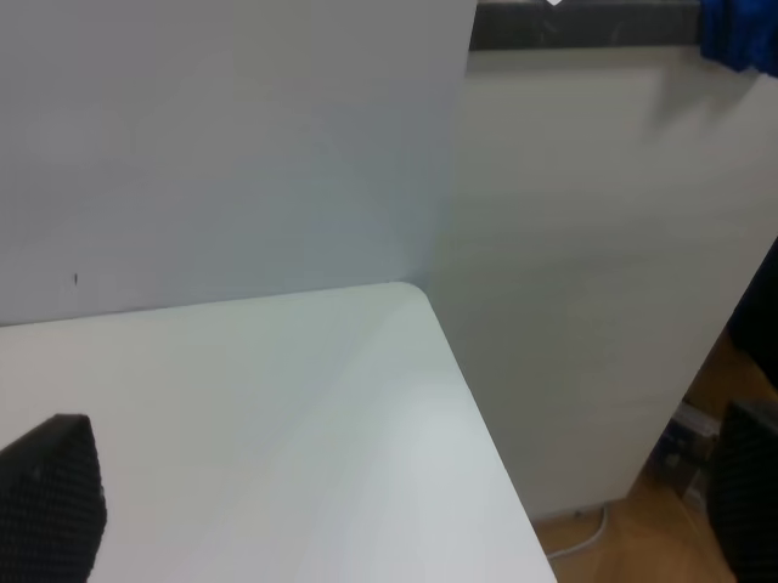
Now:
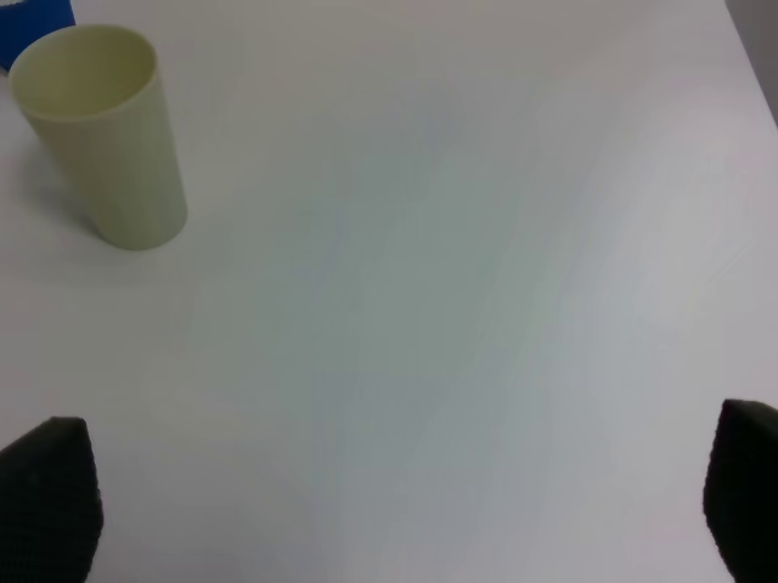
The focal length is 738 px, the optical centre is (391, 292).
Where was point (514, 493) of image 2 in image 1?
out of view
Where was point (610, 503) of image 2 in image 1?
out of view
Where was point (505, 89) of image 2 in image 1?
[243, 419]
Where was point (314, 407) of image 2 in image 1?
out of view
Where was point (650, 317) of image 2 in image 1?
out of view
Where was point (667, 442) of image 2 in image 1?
out of view
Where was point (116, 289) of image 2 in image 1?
out of view
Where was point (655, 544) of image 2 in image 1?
out of view
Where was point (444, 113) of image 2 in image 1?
[186, 458]
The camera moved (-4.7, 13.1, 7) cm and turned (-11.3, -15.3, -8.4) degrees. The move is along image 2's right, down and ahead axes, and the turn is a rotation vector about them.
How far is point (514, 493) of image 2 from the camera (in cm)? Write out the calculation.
In image 1: out of view, so can't triangulate
Depth ≈ 37.2 cm
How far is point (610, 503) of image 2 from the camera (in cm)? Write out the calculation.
In image 1: out of view, so can't triangulate
Depth ≈ 37.2 cm
